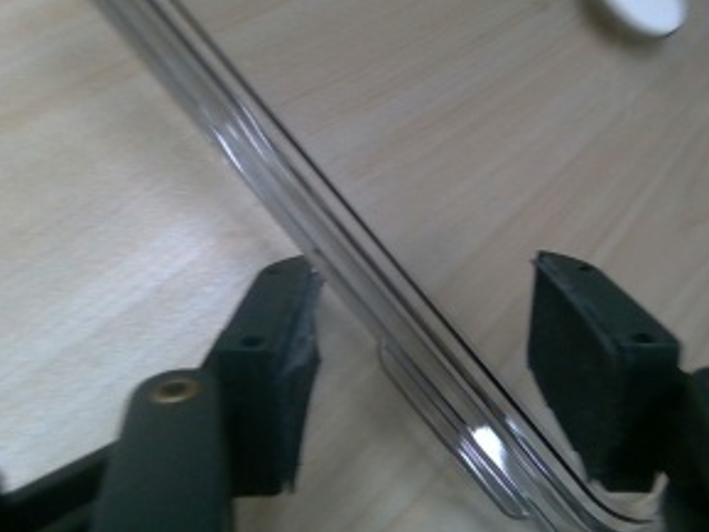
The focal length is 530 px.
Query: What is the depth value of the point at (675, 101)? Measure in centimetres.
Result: Roughly 17 centimetres.
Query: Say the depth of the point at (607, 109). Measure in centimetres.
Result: The depth is 16 centimetres.
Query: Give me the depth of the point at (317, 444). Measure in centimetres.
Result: That's 11 centimetres.
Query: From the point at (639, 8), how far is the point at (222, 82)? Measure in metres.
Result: Just about 0.14 metres.
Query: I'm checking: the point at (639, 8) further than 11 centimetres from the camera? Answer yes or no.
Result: Yes.
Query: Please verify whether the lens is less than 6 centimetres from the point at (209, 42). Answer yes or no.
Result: No.
